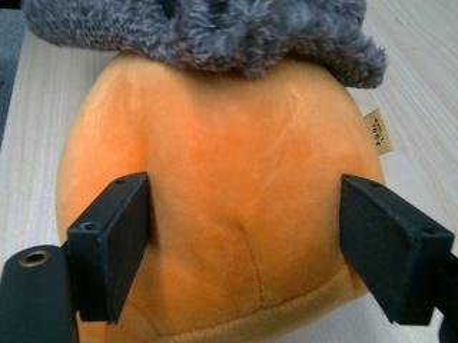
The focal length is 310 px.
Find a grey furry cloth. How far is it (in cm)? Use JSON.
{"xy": [203, 35], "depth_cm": 9.6}
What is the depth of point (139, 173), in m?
0.090
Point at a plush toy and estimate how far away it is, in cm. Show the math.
Position in the image: (219, 110)
Endpoints: (59, 170), (381, 170)
Span in the image = 381 - 59 = 322 px
True span: about 10.2 cm
Distance = focal length * true span / span in the image = 310 * 10.2 / 322 = 9.8 cm
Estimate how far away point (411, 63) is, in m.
0.268
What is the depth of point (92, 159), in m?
0.094
